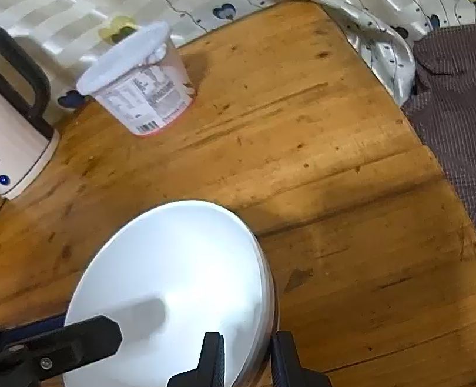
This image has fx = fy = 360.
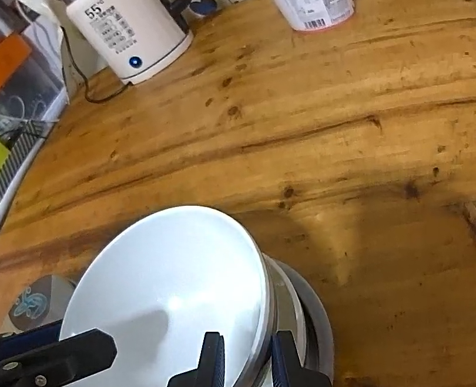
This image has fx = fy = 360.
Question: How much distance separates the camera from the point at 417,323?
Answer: 169 mm.

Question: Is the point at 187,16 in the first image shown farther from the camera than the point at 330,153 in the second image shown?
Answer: Yes.

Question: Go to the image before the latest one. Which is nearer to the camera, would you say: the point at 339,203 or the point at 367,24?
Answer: The point at 339,203.

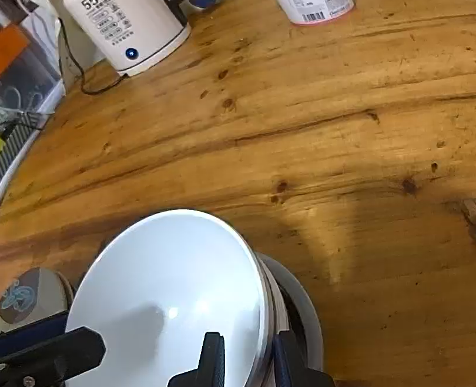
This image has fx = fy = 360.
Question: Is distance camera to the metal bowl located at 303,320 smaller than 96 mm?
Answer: No.

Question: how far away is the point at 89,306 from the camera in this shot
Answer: 172 mm.

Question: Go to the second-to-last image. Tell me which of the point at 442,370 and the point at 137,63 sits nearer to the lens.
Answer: The point at 442,370.

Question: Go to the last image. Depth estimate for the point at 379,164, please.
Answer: 234 mm.

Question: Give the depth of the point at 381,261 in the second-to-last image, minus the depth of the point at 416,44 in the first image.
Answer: -326 mm.

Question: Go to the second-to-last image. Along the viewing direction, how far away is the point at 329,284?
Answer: 209 mm.

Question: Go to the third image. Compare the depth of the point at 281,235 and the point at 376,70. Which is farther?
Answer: The point at 376,70.

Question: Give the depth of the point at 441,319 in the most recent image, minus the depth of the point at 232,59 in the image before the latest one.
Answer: -299 mm.

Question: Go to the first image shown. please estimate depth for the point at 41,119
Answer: 512 mm.

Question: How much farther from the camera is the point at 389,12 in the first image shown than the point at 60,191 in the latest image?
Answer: 82 mm.

